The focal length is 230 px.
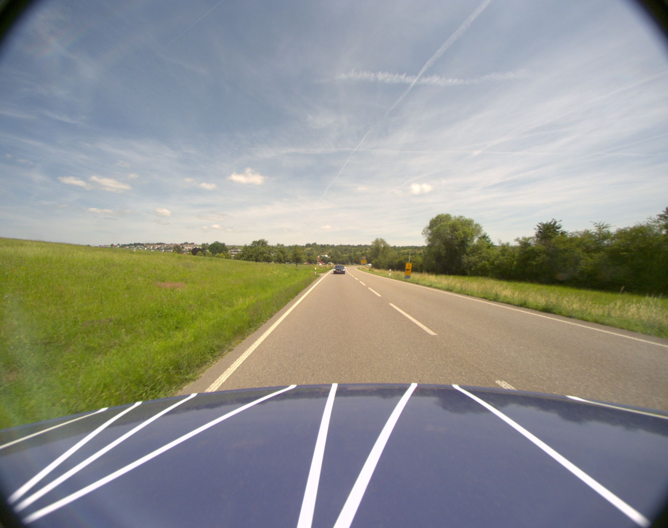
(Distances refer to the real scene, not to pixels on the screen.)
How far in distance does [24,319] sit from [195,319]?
328 cm

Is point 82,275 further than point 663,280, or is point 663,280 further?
point 663,280

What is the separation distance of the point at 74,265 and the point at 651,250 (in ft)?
146

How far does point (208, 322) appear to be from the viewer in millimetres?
6642

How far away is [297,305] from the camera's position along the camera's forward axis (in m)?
9.56

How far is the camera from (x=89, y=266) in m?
13.1

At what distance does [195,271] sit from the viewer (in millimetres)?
16017

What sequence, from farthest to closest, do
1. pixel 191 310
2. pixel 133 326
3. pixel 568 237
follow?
pixel 568 237
pixel 191 310
pixel 133 326

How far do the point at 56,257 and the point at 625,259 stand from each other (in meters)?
48.2

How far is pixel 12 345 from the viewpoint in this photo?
4132 mm

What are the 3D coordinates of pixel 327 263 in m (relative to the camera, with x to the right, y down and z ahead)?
(-2.51, -0.88, 76.72)

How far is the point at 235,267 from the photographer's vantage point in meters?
23.9

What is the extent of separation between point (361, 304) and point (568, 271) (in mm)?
33534

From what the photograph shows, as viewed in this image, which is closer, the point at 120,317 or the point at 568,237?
the point at 120,317

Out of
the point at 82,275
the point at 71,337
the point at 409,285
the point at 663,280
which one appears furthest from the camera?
the point at 663,280

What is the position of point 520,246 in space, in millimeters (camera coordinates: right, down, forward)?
(28496, -3115, 36150)

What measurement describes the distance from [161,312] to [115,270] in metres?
8.29

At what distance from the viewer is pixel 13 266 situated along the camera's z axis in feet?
33.4

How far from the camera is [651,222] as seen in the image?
23860mm

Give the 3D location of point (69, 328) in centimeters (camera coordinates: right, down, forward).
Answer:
(-574, 132, 507)

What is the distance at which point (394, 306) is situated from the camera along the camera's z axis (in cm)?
899

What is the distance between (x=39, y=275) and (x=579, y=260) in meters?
44.3

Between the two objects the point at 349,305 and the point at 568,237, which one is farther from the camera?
the point at 568,237
